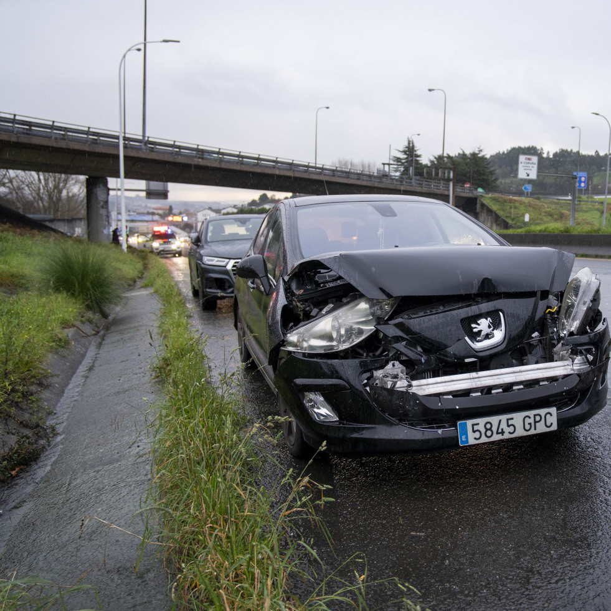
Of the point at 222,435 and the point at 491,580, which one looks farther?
the point at 222,435

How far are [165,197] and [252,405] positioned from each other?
53.1 meters

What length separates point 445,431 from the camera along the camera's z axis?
2.93 metres

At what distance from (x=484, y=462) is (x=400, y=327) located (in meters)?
1.11

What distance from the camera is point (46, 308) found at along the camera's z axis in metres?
8.54

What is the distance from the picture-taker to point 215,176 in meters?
50.9

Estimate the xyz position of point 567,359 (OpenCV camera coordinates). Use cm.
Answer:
(133, 28, 310)

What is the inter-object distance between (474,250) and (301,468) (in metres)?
1.58

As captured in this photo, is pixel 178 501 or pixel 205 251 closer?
pixel 178 501

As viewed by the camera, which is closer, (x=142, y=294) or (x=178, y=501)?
(x=178, y=501)

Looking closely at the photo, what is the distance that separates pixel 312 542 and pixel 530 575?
0.90 meters

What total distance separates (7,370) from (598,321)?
4.55 meters

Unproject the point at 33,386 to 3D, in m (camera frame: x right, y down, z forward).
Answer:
(-2.56, 0.76, 5.73)

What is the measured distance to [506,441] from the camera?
12.4ft

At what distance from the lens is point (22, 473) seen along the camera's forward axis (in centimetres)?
414

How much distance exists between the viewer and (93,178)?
4556 cm

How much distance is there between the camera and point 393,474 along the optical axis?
339cm

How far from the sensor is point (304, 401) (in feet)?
10.1

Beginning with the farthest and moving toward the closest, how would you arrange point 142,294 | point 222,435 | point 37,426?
point 142,294, point 37,426, point 222,435

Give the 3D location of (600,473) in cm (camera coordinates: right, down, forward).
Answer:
(158, 90, 326)

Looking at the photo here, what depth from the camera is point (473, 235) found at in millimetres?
4570

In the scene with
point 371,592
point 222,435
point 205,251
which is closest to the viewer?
point 371,592

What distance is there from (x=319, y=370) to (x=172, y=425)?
3.56ft
